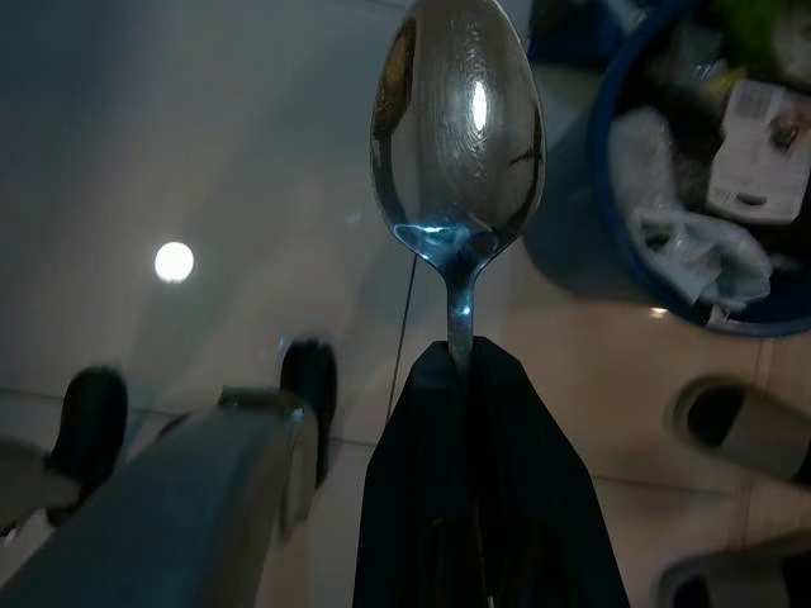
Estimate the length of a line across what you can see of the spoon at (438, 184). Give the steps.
Actual span: about 4.0 cm
Opposite edges: (373, 184), (542, 184)
Apparent span = 542 - 373 = 169 px
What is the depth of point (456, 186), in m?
0.114
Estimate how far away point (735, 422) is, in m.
0.717
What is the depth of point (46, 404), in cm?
62.6
